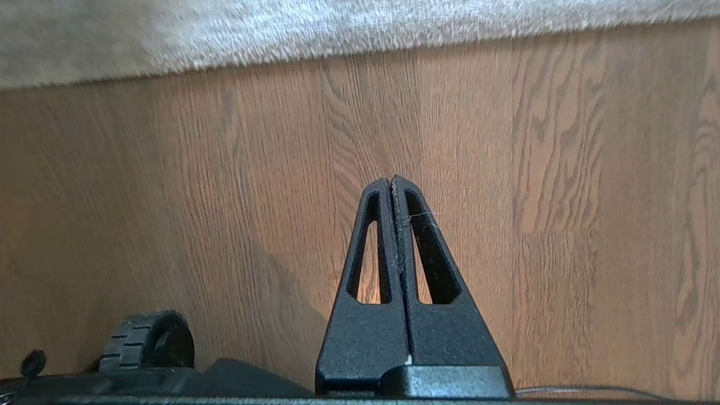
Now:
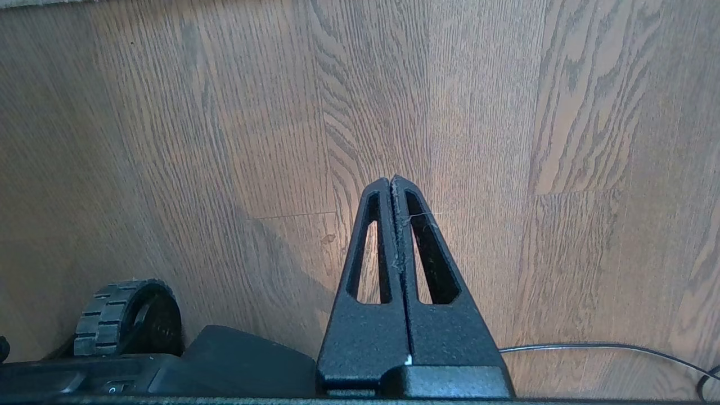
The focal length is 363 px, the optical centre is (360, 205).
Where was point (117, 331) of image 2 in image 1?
[140, 352]
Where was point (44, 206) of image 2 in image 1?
[86, 242]
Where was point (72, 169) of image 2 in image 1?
[116, 209]
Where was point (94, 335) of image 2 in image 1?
[119, 356]
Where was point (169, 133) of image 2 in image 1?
[202, 178]
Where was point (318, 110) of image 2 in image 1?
[329, 159]
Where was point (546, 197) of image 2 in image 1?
[530, 236]
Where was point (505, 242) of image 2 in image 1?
[496, 278]
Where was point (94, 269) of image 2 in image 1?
[120, 303]
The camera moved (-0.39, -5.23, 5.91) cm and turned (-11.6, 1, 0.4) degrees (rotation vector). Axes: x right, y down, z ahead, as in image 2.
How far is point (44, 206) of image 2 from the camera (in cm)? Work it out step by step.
Match in image 1: (86, 242)
Lens distortion: small
Without the rotation = (86, 242) rotated by (11.6, -1, -0.4) degrees = (76, 170)
Disparity in y = 170 - 206 = -36 px
Pixels from centre = 170 - 205 = -35 px
Depth = (focal length * move down - pixels from centre * move ahead) / disparity = (363 * (-5.23) - (-35) * 5.91) / (-36) = (-1898.49 - (-206.85)) / (-36) = -1691.64 / (-36) = 47.0 cm
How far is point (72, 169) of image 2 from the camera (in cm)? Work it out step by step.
Match in image 1: (116, 209)
Lens distortion: small
Without the rotation = (116, 209) rotated by (11.6, -1, -0.4) degrees = (102, 136)
Disparity in y = 136 - 169 = -33 px
Pixels from centre = 136 - 205 = -69 px
Depth = (focal length * move down - pixels from centre * move ahead) / disparity = (363 * (-5.23) - (-69) * 5.91) / (-33) = (-1898.49 - (-407.79)) / (-33) = -1490.7 / (-33) = 45.2 cm
